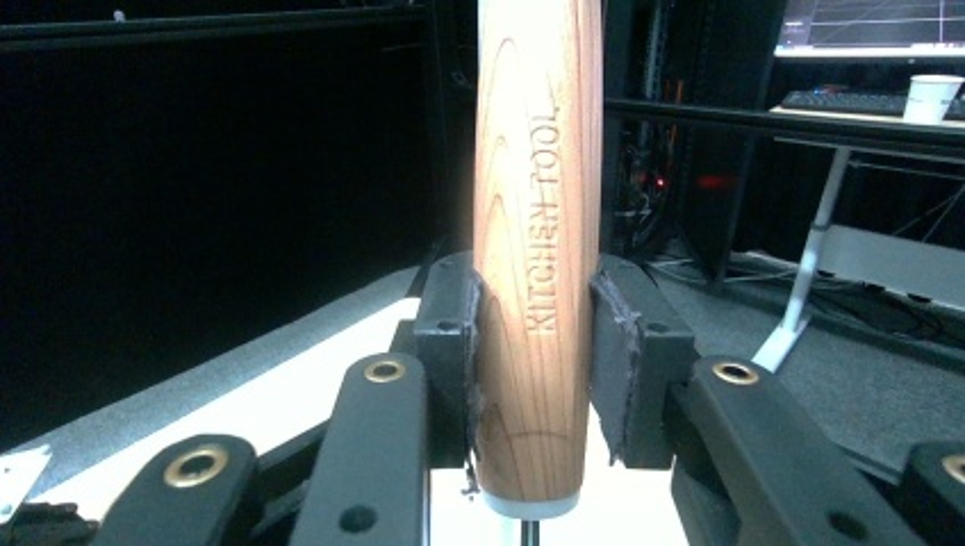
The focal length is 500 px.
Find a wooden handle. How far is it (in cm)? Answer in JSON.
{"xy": [538, 228], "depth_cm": 8.9}
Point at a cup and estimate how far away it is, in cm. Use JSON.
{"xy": [936, 96], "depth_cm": 87.4}
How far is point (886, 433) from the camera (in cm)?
114.3
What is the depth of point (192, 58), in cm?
103.7
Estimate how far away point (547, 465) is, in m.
0.095
